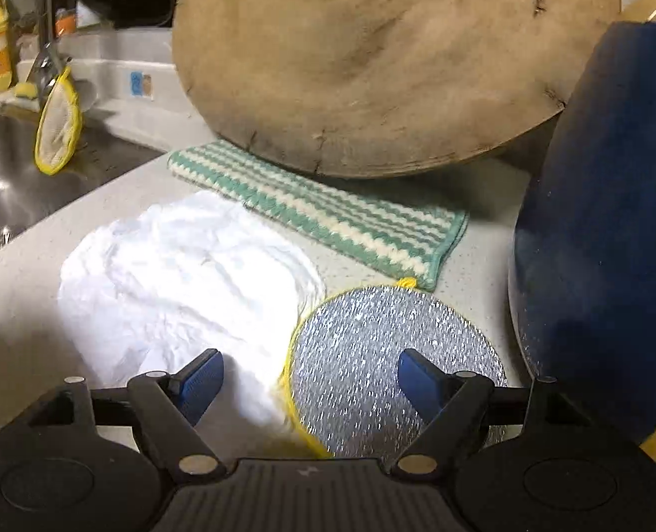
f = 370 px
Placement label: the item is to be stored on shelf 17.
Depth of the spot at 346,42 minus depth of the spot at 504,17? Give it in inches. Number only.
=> 2.2
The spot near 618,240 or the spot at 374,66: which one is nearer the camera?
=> spot near 618,240
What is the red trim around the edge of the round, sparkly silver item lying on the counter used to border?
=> The trim is yellow, not red; it borders the silver item.
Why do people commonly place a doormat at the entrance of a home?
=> A doormat allows people to wipe dirt and moisture from their shoes before entering.
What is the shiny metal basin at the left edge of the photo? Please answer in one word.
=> Sink
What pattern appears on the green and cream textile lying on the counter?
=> Wavy or zigzag stripes
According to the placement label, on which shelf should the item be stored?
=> The item should be stored on shelf 17.
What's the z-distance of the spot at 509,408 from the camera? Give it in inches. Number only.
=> 3.3
